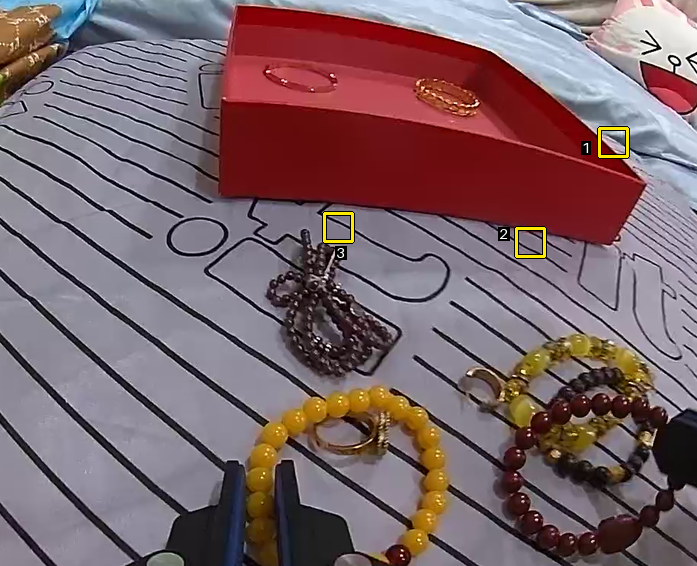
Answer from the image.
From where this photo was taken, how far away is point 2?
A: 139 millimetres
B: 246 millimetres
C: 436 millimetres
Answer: B
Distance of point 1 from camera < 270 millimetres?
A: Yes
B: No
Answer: B
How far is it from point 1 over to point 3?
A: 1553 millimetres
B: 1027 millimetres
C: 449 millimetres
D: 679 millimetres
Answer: C
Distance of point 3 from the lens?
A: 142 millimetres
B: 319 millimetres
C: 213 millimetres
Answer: C
